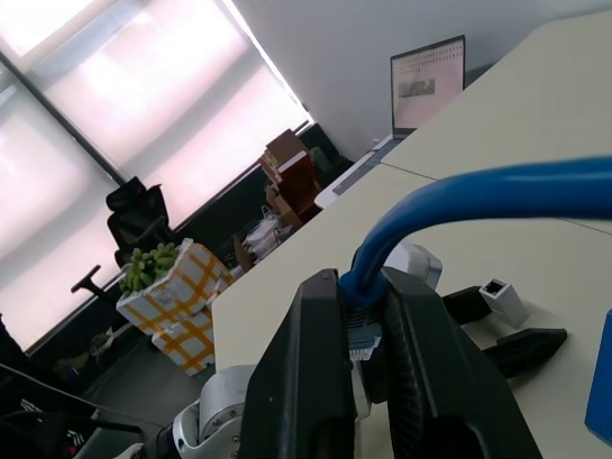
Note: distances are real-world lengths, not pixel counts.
A straight line from point (514, 381) to point (568, 400) would be 0.037 meters long.
A straight line from point (230, 434) to point (338, 354) would be 0.241 meters long.
A straight line from point (306, 250) to point (327, 285) would be 0.617 meters long.
